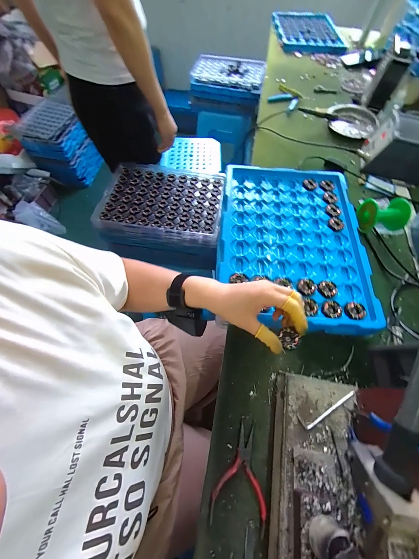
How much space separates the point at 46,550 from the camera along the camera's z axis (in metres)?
0.181

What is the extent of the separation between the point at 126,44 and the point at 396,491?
34.52 inches

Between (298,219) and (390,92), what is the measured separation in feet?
1.954

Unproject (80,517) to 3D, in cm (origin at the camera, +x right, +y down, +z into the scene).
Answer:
(-11.6, 21.4, 20.5)

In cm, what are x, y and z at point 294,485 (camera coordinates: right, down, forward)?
(9.9, 23.9, 26.5)

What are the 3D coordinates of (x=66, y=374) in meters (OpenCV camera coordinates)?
(-0.130, 0.086, 0.207)

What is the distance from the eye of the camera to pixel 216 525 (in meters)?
0.292

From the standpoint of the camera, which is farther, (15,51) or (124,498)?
(15,51)

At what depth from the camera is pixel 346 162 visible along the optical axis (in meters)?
0.626

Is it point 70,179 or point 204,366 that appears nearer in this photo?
point 204,366

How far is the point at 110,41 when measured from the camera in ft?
1.790

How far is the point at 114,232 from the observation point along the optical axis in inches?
27.13

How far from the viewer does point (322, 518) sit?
0.766ft

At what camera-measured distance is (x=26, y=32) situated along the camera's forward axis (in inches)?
56.89

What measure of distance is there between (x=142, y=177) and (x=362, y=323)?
2.420 ft

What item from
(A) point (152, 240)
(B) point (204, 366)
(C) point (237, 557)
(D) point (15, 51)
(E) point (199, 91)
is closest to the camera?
(C) point (237, 557)

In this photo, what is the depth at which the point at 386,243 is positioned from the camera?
510 millimetres

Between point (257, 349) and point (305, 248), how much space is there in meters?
0.215

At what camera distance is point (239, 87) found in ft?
3.770

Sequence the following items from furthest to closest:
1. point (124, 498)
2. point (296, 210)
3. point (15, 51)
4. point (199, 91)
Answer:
point (15, 51) > point (199, 91) > point (296, 210) > point (124, 498)

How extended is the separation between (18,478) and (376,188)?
80.1cm

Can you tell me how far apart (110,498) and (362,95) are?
1174 millimetres

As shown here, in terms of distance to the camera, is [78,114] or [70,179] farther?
[70,179]
